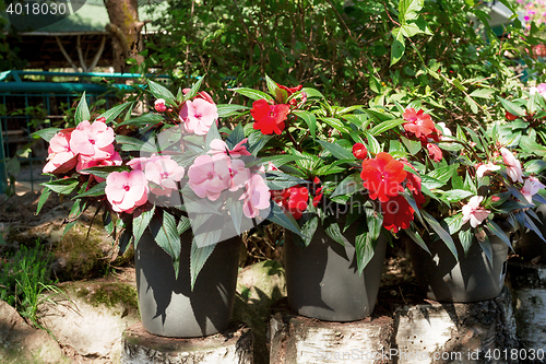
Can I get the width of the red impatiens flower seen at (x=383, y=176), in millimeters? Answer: Close to 63 millimeters.
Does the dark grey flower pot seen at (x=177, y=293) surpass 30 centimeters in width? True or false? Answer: false
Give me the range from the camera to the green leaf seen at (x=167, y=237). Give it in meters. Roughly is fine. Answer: Its depth is about 0.80 meters.
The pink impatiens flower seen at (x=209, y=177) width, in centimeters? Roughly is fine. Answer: Just about 6 centimeters.
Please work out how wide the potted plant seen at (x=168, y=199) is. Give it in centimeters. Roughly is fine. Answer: It's about 38 centimeters across.
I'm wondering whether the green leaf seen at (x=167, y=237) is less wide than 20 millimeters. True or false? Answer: false
